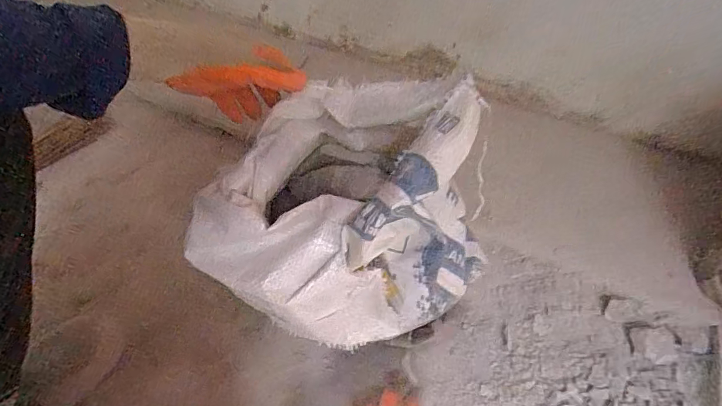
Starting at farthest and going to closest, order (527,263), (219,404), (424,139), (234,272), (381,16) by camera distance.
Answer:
1. (381,16)
2. (527,263)
3. (219,404)
4. (234,272)
5. (424,139)

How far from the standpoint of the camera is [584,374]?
0.57m

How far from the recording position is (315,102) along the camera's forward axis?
471 millimetres

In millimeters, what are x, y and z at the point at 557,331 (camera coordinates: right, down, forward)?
(288, 190, 613)

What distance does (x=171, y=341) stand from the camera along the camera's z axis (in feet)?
1.90

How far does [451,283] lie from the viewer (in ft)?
1.62

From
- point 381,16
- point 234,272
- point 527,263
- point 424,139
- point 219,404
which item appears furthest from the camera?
point 381,16

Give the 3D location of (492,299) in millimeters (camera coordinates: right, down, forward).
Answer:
(205, 152, 652)

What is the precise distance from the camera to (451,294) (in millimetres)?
491

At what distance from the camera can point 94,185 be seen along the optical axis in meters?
0.84

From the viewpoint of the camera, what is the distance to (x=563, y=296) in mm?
654

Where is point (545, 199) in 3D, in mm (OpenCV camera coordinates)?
(334, -5, 761)

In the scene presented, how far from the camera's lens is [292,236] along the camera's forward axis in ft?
1.44

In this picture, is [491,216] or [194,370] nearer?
[194,370]

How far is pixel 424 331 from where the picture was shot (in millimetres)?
573

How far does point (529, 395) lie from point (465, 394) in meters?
0.08

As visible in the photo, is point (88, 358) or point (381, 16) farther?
point (381, 16)

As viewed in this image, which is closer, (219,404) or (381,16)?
(219,404)

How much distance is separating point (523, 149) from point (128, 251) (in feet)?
2.50

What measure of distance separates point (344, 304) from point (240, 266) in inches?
4.73

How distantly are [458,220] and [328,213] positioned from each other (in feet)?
0.58

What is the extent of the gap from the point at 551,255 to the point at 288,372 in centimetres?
45.8

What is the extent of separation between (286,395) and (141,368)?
0.667ft
